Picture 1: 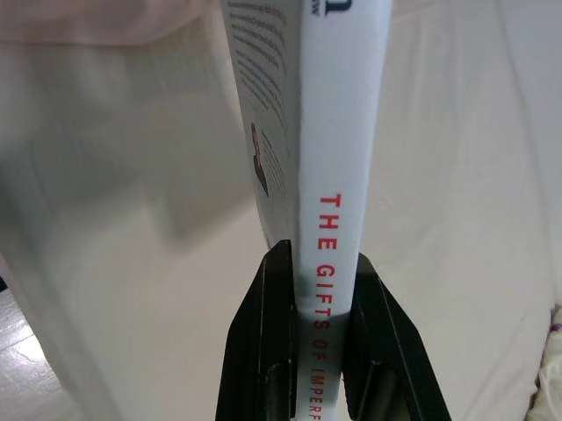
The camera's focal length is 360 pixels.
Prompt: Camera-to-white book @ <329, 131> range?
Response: 57 mm

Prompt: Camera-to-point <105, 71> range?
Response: 266 mm

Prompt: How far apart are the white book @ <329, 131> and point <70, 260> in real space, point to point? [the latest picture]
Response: 251 mm

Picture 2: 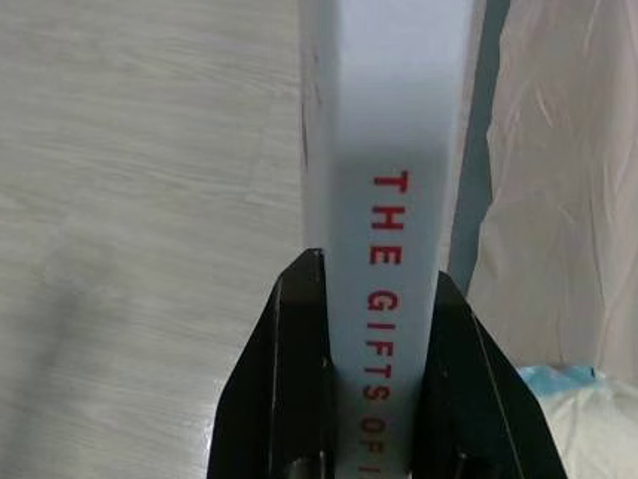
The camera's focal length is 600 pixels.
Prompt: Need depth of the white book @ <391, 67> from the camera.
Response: 55 mm

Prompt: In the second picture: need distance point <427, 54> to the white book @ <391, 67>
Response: 3 mm

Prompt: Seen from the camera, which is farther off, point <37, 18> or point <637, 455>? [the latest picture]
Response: point <37, 18>

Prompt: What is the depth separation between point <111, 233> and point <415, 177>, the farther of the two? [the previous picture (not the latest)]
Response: 221 mm

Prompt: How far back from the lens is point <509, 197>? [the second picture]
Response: 497 mm

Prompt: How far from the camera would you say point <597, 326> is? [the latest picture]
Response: 340 mm

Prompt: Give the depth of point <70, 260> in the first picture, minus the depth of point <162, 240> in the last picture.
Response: -560 mm

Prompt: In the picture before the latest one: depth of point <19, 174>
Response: 239 mm

